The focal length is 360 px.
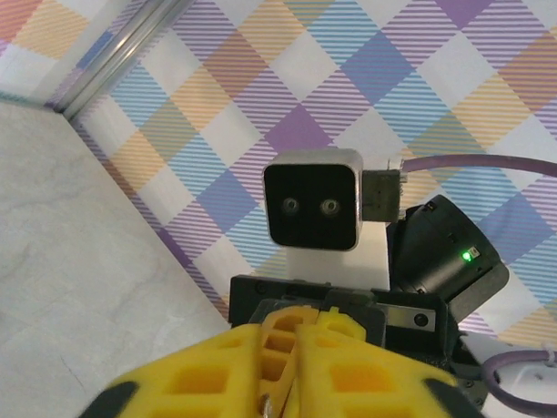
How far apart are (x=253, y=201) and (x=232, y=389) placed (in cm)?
61.1

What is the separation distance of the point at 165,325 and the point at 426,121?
0.524 m

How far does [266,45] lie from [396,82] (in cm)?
23.7

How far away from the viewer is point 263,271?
2.230ft

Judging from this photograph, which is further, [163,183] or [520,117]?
[163,183]

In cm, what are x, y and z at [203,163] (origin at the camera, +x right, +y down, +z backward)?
(-14.3, -8.6, -67.8)

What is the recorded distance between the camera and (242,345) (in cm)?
7.7

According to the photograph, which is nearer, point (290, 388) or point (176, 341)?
point (290, 388)

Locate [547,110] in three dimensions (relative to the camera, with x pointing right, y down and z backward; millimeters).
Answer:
(430, -157, -569)

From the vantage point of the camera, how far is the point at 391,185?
153 mm

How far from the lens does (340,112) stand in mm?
626

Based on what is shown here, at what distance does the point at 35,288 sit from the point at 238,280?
31.1 centimetres

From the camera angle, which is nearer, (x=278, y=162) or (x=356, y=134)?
(x=278, y=162)

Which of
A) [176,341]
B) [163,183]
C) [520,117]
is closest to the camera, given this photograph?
[176,341]

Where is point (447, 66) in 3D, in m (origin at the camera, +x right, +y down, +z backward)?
(0.279, -0.235, -0.588)

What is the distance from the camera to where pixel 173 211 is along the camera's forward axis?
0.698m

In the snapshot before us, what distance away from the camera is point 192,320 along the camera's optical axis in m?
0.552

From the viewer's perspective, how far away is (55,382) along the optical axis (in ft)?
1.062

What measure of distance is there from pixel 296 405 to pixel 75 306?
38.2 centimetres

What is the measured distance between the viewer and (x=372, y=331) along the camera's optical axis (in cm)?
13.2

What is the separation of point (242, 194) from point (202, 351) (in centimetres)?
60.2

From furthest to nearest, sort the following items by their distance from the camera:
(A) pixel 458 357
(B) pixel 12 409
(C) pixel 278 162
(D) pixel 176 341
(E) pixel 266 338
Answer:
(D) pixel 176 341 > (B) pixel 12 409 > (A) pixel 458 357 > (C) pixel 278 162 > (E) pixel 266 338

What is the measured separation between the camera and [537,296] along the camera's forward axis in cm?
60.4
